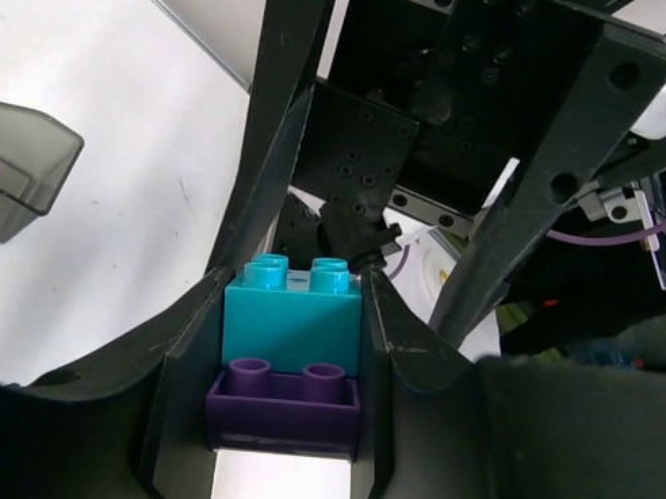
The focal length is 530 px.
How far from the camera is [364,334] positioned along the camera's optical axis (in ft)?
0.319

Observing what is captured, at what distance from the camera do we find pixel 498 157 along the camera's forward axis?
0.189 m

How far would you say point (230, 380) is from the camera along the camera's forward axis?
0.112 m

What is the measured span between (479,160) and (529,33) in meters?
0.050

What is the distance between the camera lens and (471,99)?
0.557 feet

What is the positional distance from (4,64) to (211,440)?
1.507ft

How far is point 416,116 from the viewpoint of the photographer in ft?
0.594

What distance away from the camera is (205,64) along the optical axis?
0.665m

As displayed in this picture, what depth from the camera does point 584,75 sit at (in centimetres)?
14.5

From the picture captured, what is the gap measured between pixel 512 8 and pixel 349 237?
15.53 inches

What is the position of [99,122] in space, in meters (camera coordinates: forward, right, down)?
(0.492, -0.225, -0.122)

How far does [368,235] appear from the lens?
0.532m

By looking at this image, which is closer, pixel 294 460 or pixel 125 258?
pixel 125 258

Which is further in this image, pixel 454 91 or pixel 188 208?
pixel 188 208

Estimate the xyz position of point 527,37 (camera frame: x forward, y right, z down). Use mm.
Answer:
(154, 56, -62)

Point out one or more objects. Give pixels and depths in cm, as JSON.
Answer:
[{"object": "smoky bin", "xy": [23, 158], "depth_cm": 40.6}]

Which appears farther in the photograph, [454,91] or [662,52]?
[454,91]

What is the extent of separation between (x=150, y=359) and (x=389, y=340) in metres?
0.040
